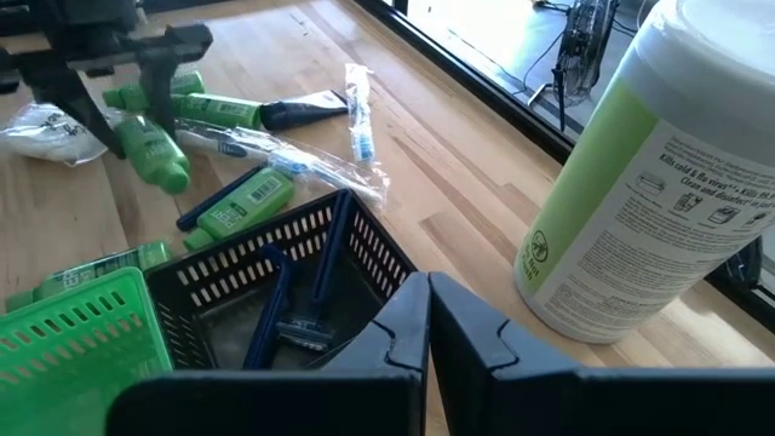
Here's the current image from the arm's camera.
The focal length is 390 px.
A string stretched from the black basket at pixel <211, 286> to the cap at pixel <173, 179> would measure 10.1 cm.
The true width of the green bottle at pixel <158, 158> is 3.7 cm.
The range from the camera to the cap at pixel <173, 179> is 31.4 cm.
